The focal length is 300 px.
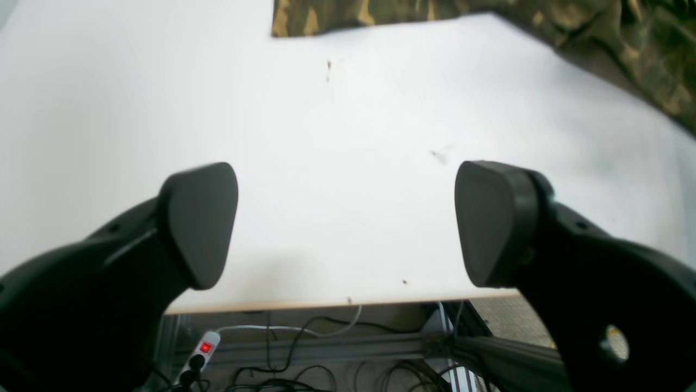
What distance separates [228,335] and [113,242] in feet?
3.169

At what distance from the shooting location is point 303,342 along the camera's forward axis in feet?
2.803

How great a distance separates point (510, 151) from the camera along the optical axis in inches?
8.30

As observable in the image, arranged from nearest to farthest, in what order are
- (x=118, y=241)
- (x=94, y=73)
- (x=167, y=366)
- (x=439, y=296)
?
(x=118, y=241) → (x=439, y=296) → (x=94, y=73) → (x=167, y=366)

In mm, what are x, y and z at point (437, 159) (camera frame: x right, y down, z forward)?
(60, -29, 213)

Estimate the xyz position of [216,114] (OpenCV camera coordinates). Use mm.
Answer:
(-119, -74, 255)

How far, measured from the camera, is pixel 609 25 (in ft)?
0.672

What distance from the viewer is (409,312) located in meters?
0.861

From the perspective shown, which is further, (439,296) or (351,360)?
(351,360)

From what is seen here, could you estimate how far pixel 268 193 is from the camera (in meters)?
0.221

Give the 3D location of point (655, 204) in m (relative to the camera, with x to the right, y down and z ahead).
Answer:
(0.197, 0.004, 0.190)

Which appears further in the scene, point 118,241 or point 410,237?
point 410,237

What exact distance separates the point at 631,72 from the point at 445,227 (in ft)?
0.593

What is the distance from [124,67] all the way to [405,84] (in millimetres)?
278

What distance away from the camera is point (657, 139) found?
0.203 m

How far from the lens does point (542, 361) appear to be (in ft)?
1.082

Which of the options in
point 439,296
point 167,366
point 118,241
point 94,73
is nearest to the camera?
point 118,241

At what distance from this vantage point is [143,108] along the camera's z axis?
0.882ft

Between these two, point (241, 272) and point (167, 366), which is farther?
point (167, 366)

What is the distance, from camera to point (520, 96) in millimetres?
224

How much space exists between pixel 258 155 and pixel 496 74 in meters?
0.199

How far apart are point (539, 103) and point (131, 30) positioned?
1.312 ft

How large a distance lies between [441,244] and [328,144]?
112mm
